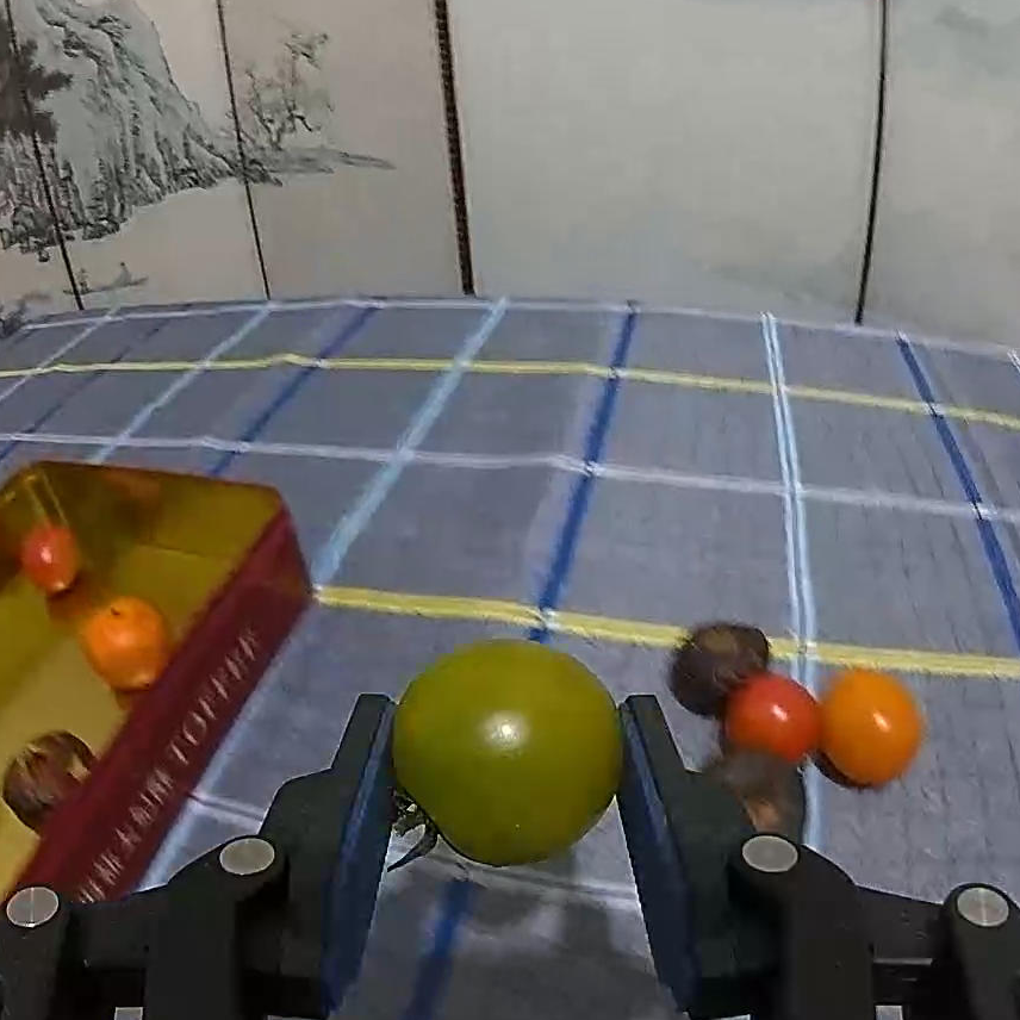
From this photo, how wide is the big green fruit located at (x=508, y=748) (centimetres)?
Approx. 3.2 cm
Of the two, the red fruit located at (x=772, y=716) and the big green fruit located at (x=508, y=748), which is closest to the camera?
The big green fruit
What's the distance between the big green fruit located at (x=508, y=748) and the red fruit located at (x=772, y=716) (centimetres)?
Approx. 14.6 cm
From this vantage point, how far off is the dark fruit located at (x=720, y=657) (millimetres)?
Approx. 242 mm
